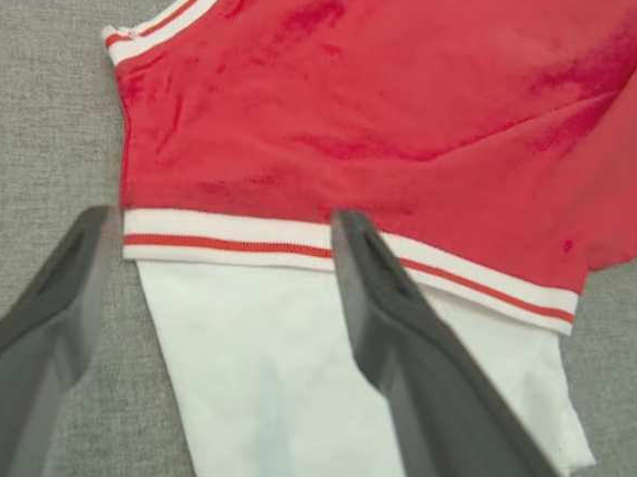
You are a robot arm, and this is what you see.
How do the garment @ (404, 59) and the point at (310, 288) compare, which is closer to the camera?
the point at (310, 288)
Can you measure the garment @ (404, 59) to the point at (169, 204), in cm? Say it as you would aloud.
fourteen centimetres
Depth-wise, which is further back, the point at (401, 96) or the point at (296, 399)?
the point at (401, 96)
What's the distance from my viewpoint to the point at (153, 67), in cm? Say it as you would aloud.
nineteen centimetres
Of the two, the point at (169, 204) and the point at (169, 9), which is closest to the camera?
the point at (169, 204)
What's the camera's distance to the point at (361, 34), in cm? Say it as you would aloud.
twenty-five centimetres
Please compute the straight-line distance between the point at (310, 288) and the point at (169, 9). Answer in cm. Say it as you would aloud.
thirteen centimetres
